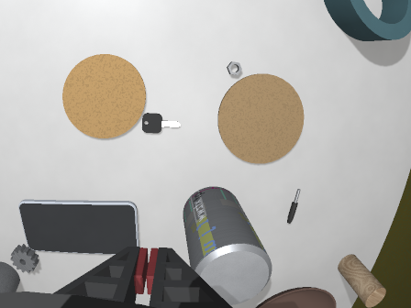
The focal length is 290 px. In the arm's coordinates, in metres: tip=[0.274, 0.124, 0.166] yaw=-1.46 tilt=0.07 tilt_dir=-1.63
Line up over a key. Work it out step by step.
Key: at (156, 123)
Where the gripper would land: (157, 129)
Error right in the picture ≈ -0.001 m
Error up in the picture ≈ 0.006 m
Picture right, in the arm's axes = (cos(yaw), sin(yaw)) = (cos(-1.46), sin(-1.46)) = (0.111, -0.994)
Picture up, in the arm's axes = (-sin(yaw), cos(yaw)) = (0.994, 0.111)
Move = error right * picture right + error up * picture up = -0.001 * (0.111, -0.994) + 0.006 * (0.994, 0.111) = (0.006, 0.002) m
Target = tip + move = (0.274, 0.124) + (0.006, 0.002) = (0.280, 0.126) m
Distance to move = sqrt(0.006^2 + 0.002^2) = 0.006 m
Lined up before moving (within 0.02 m)? 0.006 < 0.02, so yes
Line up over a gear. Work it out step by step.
Gear: at (24, 258)
Where the gripper would land: (157, 129)
Error right in the picture ≈ -0.176 m
Error up in the picture ≈ -0.157 m
Picture right, in the arm's axes = (cos(yaw), sin(yaw)) = (cos(-1.46), sin(-1.46)) = (0.111, -0.994)
Picture up, in the arm's axes = (-sin(yaw), cos(yaw)) = (0.994, 0.111)
Move = error right * picture right + error up * picture up = -0.176 * (0.111, -0.994) + (-0.157) * (0.994, 0.111) = (-0.176, 0.158) m
Target = tip + move = (0.274, 0.124) + (-0.176, 0.158) = (0.098, 0.282) m
Distance to move = sqrt((-0.176)^2 + 0.158^2) = 0.237 m
Lined up before moving (within 0.02 m)? 0.237 >= 0.02, so no
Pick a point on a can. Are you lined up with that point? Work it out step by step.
Can: at (225, 246)
Where the gripper would land: (157, 129)
Error right in the picture ≈ 0.050 m
Error up in the picture ≈ -0.065 m
Picture right, in the arm's axes = (cos(yaw), sin(yaw)) = (cos(-1.46), sin(-1.46)) = (0.111, -0.994)
Picture up, in the arm's axes = (-sin(yaw), cos(yaw)) = (0.994, 0.111)
Move = error right * picture right + error up * picture up = 0.050 * (0.111, -0.994) + (-0.065) * (0.994, 0.111) = (-0.059, -0.057) m
Target = tip + move = (0.274, 0.124) + (-0.059, -0.057) = (0.215, 0.067) m
Distance to move = sqrt((-0.059)^2 + (-0.057)^2) = 0.082 m
Lined up (within 0.02 m)? 0.082 >= 0.02, so no
